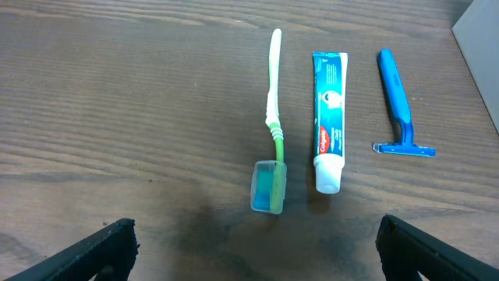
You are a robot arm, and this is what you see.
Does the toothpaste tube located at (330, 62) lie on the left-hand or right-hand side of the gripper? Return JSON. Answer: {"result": "right"}
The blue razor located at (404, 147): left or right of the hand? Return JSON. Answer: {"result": "right"}
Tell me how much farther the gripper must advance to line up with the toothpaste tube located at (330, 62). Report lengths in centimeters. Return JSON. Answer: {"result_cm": 17.1}
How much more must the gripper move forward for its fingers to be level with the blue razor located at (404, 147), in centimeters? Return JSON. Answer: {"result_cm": 10.1}
